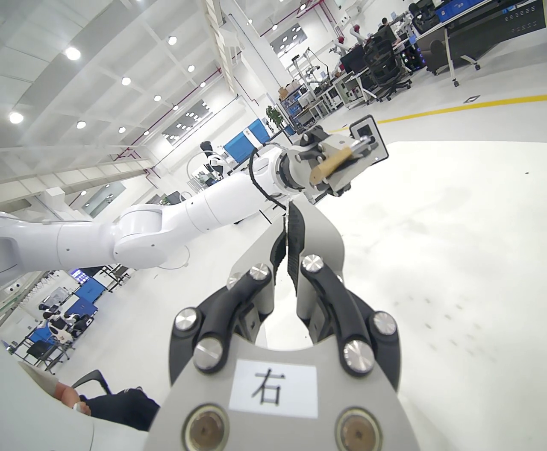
Operator: Between point (429,261) and point (388,71), what's closest to the camera?
a. point (429,261) b. point (388,71)
Robot: a.
Operator: What depth does the camera see point (404,362) at?
a. 9in b. 3in c. 2in d. 5in
Robot: a.
Operator: Camera-to-point (434,387) range?
a. 7in b. 13in
Robot: a.
Operator: Check whether the distance from the camera to point (503,279) exceeds 20in.
a. Yes b. No
Robot: b.
Operator: How far does the camera sit from point (424,404)?
a. 2in b. 14in c. 4in d. 7in
Robot: d.
Operator: How far apart, point to point, are point (434,387) and point (429,261)?
a. 6in b. 9in
Robot: a.
Operator: Estimate, in the real 3D scene, the distance from point (424,404) to point (388,71).
a. 330in b. 197in c. 552in d. 924in
Robot: b.
